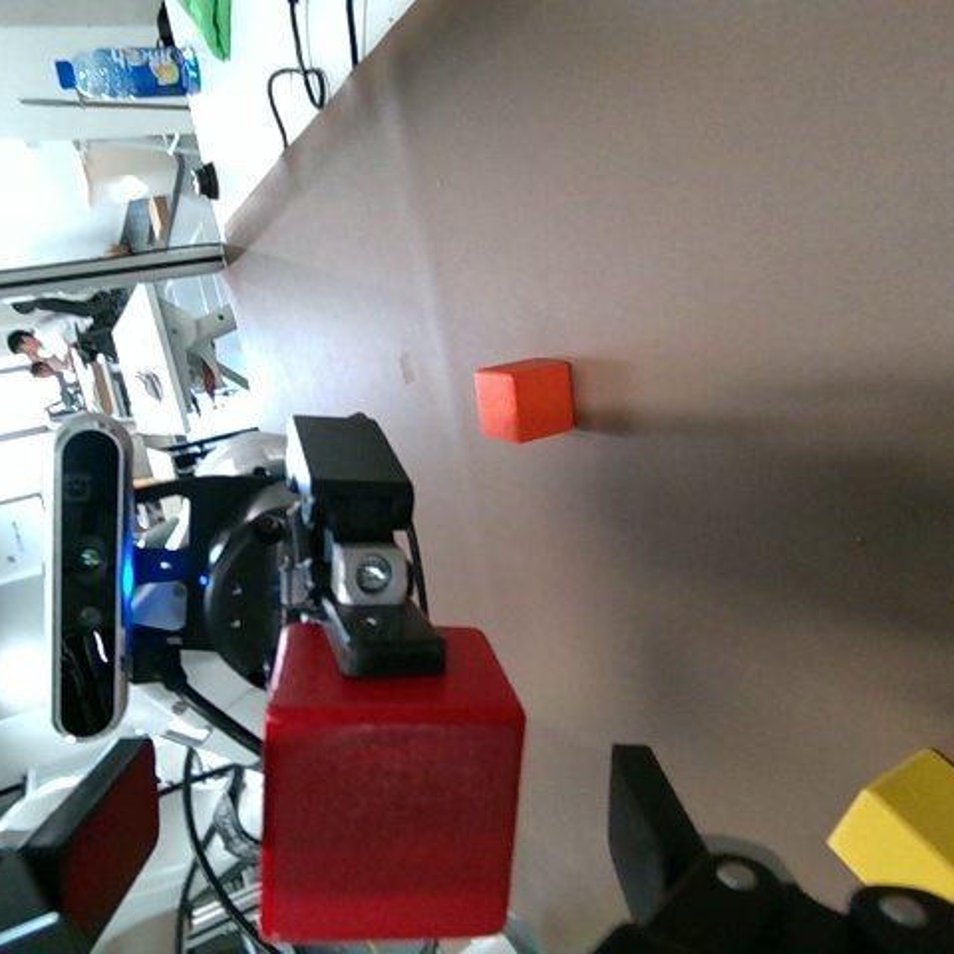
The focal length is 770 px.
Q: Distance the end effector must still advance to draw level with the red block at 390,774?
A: 0.041 metres
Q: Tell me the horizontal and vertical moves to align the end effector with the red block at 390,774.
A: 0.003 metres left, then 0.025 metres down
